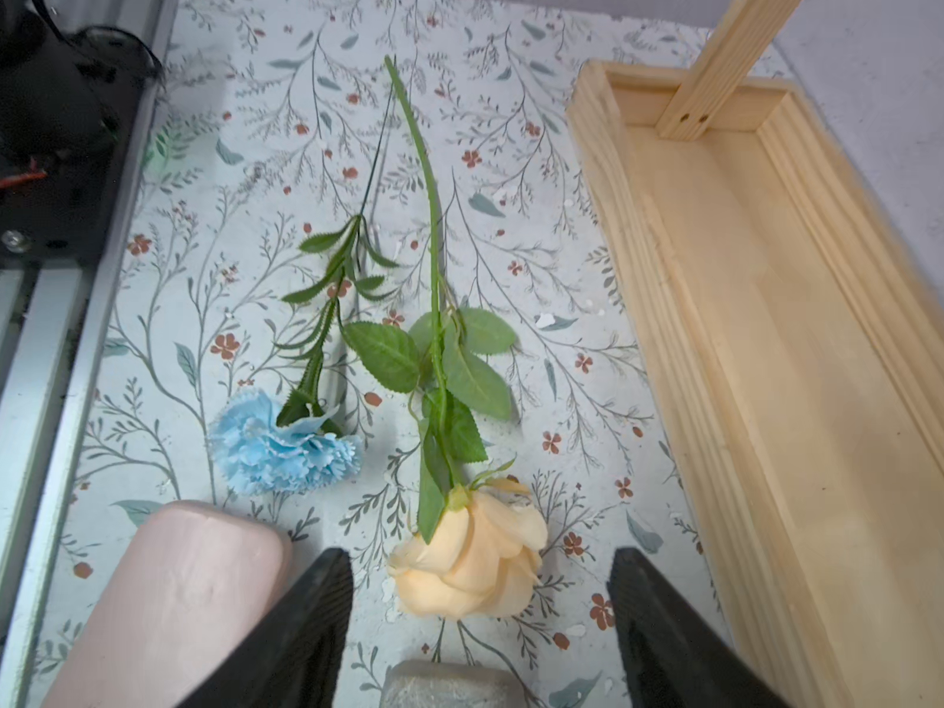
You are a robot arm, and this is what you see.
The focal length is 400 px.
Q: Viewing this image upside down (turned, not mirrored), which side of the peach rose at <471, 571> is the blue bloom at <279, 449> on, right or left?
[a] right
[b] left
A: a
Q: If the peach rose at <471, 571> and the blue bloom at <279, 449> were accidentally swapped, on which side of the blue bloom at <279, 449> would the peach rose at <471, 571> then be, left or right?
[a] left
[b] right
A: a
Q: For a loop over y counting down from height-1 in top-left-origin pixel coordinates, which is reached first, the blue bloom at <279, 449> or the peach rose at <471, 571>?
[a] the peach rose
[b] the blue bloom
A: a
